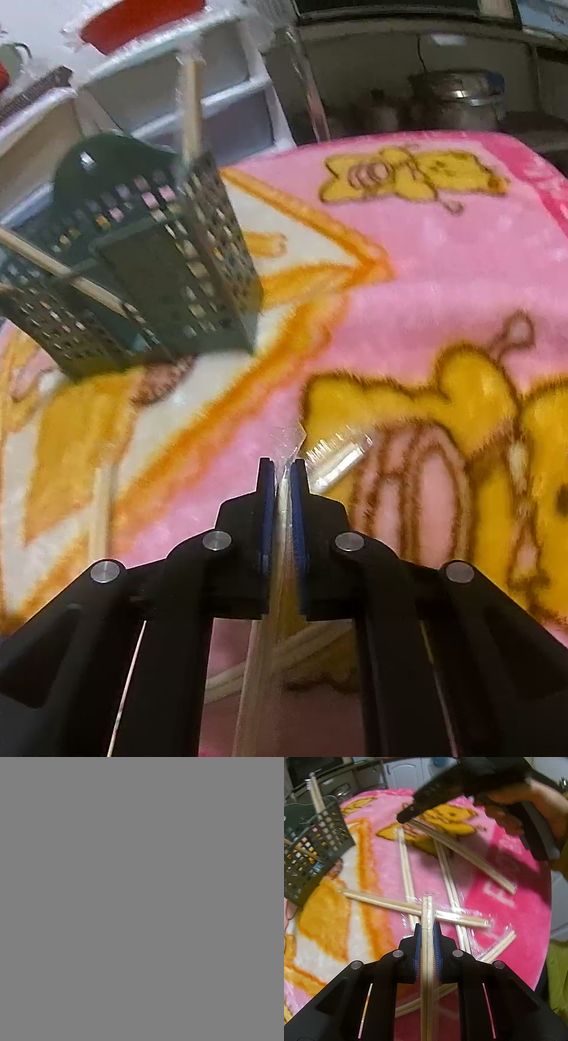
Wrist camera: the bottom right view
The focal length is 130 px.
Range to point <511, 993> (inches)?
1.7 inches
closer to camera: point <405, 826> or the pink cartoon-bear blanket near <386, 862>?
the pink cartoon-bear blanket near <386, 862>
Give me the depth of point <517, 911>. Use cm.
14.3 centimeters
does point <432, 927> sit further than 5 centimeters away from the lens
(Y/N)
Y
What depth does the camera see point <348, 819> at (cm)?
30.2 centimeters
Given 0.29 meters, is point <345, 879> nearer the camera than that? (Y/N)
Y
